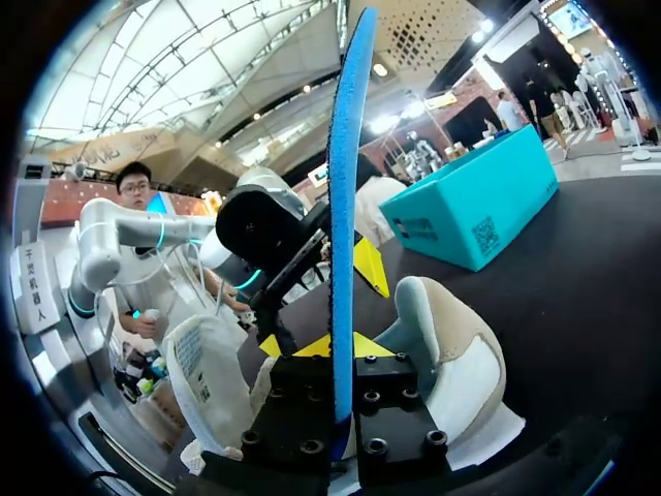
Operator: Which is the more distant of the surface at column 337, row 297 and the surface at column 410, row 251?
Robot: surface at column 410, row 251
Operator: From where this photo was taken, how far away is the surface at column 319, row 361? Give it in centimeters.
Robot: 8.3
Operator: Say the depth of the surface at column 440, row 328. Give it in centimeters.
Robot: 8.4
Operator: Does the surface at column 321, row 212 or the surface at column 414, row 93 sit farther from the camera?
Robot: surface at column 414, row 93
Operator: distance from camera to the surface at column 297, row 153? Give it in centimeters.
Robot: 642.3
